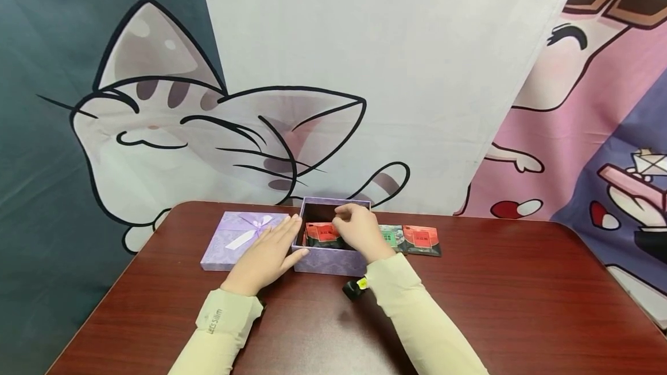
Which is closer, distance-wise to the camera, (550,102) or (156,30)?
(156,30)

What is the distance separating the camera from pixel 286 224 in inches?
19.82

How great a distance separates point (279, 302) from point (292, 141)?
1.133 feet

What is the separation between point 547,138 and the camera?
1.714 ft

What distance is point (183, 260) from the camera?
55.5 cm

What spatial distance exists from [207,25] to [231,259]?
0.440 m

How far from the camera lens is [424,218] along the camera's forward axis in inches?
26.71

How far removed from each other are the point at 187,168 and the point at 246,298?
14.92 inches

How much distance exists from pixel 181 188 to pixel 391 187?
490 mm

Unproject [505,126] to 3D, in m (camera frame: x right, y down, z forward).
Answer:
(0.324, -0.128, 0.503)

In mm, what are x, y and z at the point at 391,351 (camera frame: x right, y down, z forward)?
(95, 296, 427)

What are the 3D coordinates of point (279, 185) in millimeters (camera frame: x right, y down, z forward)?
(-129, -5, 639)

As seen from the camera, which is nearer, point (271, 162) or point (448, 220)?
point (271, 162)

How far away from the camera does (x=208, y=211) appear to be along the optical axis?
2.273ft

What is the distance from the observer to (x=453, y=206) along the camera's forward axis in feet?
2.170

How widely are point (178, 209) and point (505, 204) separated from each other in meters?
0.811

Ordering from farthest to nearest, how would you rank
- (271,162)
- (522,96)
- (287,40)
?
(271,162), (522,96), (287,40)

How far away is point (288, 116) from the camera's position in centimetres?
51.1

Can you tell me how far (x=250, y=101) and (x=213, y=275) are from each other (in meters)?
0.384

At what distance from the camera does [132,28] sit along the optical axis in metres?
0.421

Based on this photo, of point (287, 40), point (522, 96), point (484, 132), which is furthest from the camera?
point (484, 132)

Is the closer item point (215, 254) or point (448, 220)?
point (215, 254)

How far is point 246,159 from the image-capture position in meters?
0.589
